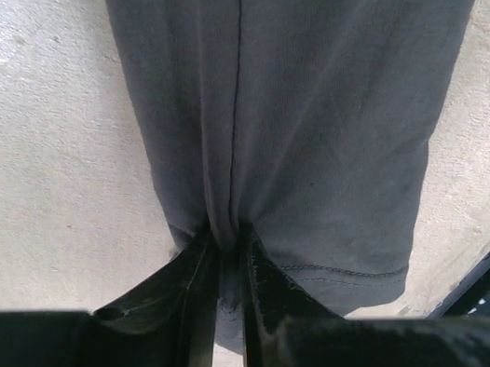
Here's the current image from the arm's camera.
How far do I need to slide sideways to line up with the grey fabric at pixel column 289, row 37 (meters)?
0.018m to the right
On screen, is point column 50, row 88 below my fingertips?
no
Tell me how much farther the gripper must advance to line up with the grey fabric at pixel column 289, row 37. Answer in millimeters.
14mm
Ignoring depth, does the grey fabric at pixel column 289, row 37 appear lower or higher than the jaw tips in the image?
higher
